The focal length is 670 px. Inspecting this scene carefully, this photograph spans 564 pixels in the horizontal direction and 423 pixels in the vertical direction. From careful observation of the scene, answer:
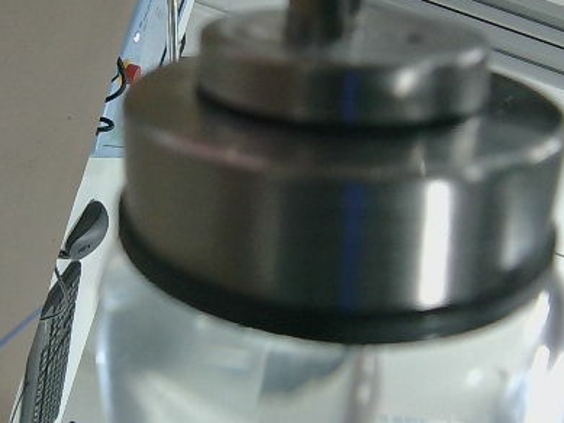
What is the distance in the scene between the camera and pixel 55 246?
642 mm

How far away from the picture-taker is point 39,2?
1.338ft

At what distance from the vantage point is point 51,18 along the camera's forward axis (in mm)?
434

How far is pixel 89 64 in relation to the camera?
53.8 cm

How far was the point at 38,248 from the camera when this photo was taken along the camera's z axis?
0.589 metres

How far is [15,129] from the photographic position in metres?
0.446

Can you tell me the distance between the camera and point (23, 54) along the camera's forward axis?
41.7 cm

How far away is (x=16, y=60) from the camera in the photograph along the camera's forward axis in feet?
1.340

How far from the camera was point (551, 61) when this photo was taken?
548mm
